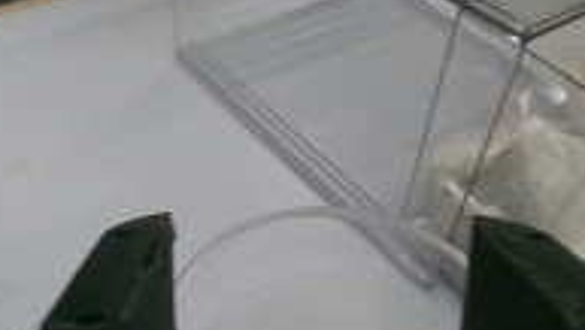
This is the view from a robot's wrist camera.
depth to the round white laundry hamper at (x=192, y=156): not found
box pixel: (x=462, y=34)
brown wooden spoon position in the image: no brown wooden spoon in view
